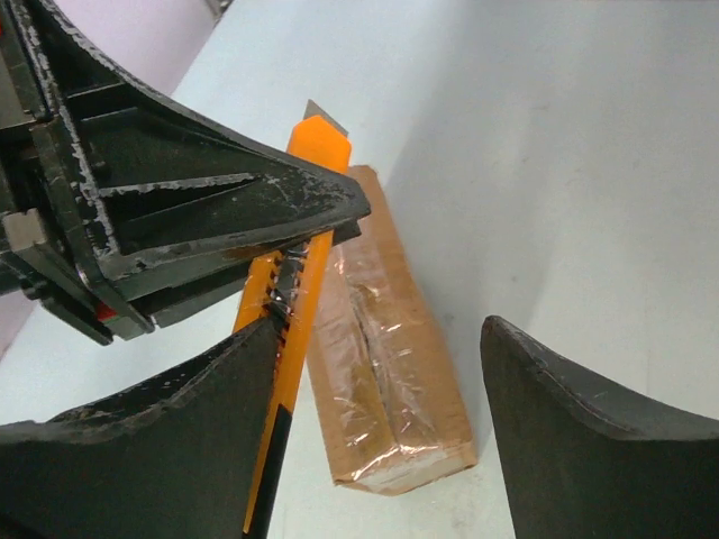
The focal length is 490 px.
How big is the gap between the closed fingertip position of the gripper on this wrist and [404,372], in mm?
119

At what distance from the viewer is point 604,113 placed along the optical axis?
49.6cm

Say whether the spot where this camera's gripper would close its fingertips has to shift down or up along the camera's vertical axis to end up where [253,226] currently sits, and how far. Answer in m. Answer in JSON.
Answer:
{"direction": "up", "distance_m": 0.031}

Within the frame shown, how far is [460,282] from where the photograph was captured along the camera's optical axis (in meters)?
0.459

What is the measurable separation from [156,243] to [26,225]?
3.4 centimetres

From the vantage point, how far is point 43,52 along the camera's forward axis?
0.455ft

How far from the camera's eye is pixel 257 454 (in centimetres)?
13.1

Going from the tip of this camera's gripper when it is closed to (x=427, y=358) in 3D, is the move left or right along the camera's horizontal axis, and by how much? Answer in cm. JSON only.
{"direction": "right", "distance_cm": 3.2}

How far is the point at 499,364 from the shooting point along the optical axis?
0.414ft

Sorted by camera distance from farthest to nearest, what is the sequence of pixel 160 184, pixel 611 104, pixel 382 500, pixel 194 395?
pixel 611 104, pixel 382 500, pixel 160 184, pixel 194 395

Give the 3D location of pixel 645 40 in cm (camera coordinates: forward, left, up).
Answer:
(52.1, -31.8, 25.5)

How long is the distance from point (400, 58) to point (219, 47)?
0.301m

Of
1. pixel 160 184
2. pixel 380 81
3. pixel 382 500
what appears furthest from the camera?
pixel 380 81

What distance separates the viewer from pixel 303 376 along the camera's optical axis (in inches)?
18.18

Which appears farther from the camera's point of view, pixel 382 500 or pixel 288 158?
pixel 382 500

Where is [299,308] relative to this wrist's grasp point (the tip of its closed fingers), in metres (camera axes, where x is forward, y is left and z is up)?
(0.003, 0.024, 0.006)

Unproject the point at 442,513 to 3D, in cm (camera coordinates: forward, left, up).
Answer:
(37.8, -6.5, -19.3)

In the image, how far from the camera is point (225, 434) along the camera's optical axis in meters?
0.105

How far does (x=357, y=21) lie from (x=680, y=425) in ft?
2.341

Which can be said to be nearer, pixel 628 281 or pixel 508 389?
pixel 508 389

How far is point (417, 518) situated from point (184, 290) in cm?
31.1

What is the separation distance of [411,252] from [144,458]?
1.410ft

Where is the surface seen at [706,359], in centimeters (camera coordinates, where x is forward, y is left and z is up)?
(37.1, -27.6, -7.2)

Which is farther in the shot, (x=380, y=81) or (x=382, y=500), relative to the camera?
(x=380, y=81)

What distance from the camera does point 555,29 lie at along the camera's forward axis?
1.858 feet

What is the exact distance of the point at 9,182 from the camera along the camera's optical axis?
0.382 ft

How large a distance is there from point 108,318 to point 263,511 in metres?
0.070
